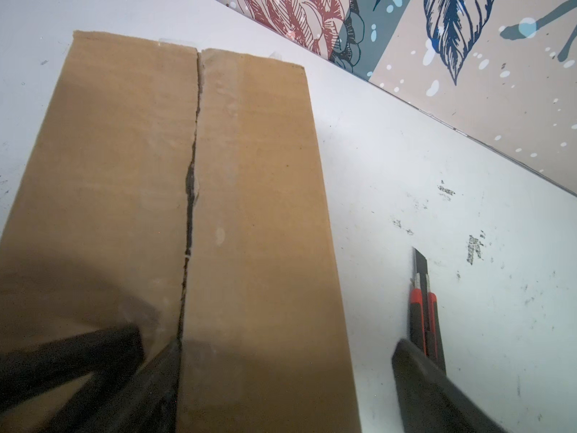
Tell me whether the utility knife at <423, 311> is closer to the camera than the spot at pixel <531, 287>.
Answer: yes
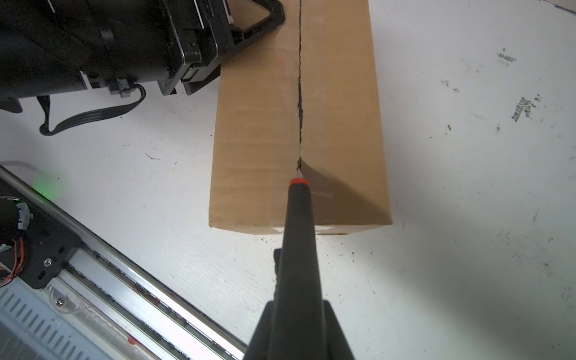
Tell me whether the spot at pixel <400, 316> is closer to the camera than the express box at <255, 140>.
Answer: no
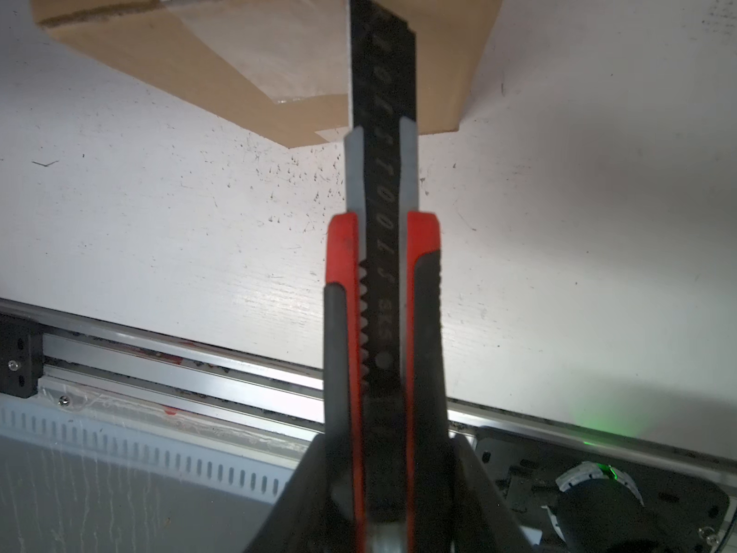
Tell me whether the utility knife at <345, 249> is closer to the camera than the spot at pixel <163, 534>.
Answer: yes
